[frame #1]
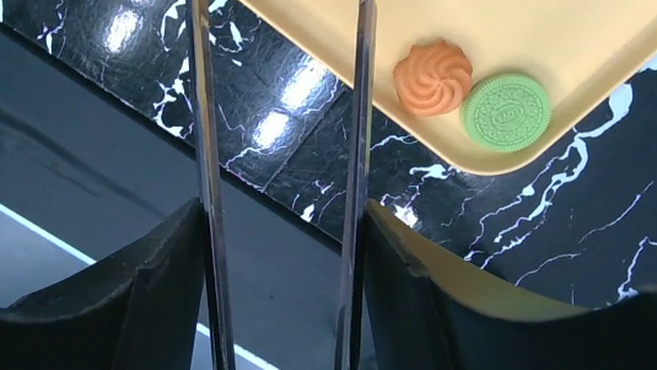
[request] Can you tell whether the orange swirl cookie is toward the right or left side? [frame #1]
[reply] right
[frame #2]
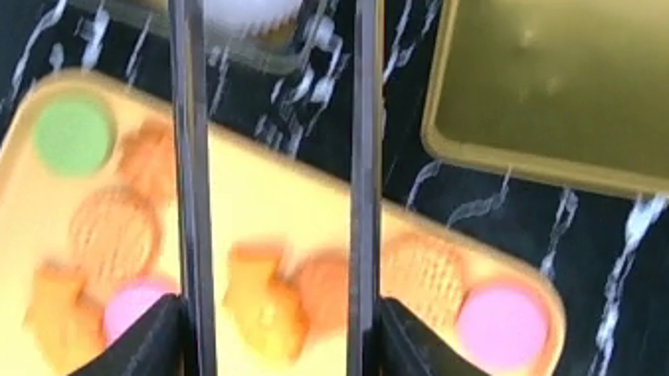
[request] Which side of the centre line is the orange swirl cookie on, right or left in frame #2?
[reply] left
